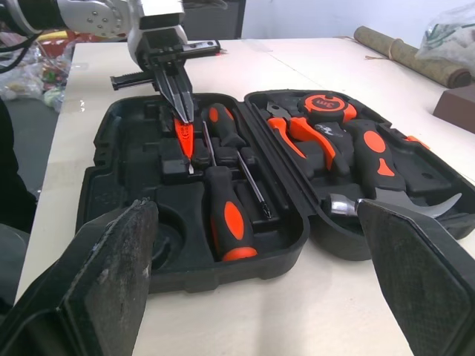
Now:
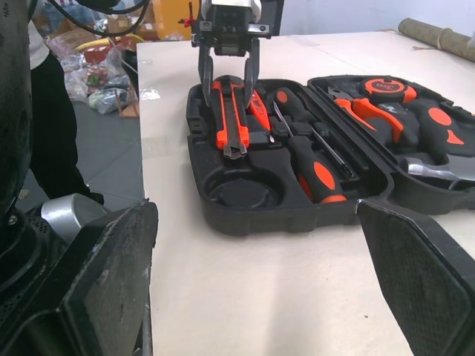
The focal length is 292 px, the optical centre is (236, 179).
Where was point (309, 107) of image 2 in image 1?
[241, 127]
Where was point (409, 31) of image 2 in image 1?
[363, 39]
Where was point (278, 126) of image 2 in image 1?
[200, 152]
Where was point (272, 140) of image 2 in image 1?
[191, 170]
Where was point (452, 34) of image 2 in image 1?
[402, 45]
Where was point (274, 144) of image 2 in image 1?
[194, 174]
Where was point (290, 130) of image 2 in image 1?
[213, 157]
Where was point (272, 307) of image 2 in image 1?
out of view
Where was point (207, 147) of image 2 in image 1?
[110, 182]
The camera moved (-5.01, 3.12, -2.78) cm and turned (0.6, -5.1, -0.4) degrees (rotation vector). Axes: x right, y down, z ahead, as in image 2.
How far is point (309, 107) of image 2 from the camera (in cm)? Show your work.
Match in image 1: (241, 127)
Lens distortion: small
Corrected for the turn = (241, 127) rotated by (-0.6, 5.1, 0.4) degrees = (267, 130)
Shift in x = 267 - 309 = -42 px
Pixels from centre = 267 - 236 = 31 px
Depth = (focal length · move right - pixels from centre · move ahead) / shift = (292 · (-5.01) - 31 · (-2.78)) / (-42) = (-1462.92 - (-86.18)) / (-42) = -1376.74 / (-42) = 32.8 cm
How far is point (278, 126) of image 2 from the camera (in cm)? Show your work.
Match in image 1: (200, 152)
Lens distortion: small
Corrected for the turn = (200, 152) rotated by (-0.6, 5.1, 0.4) degrees = (226, 155)
Shift in x = 226 - 278 = -52 px
Pixels from centre = 226 - 236 = -10 px
Depth = (focal length · move right - pixels from centre · move ahead) / shift = (292 · (-5.01) - (-10) · (-2.78)) / (-52) = (-1462.92 - 27.8) / (-52) = -1490.72 / (-52) = 28.7 cm
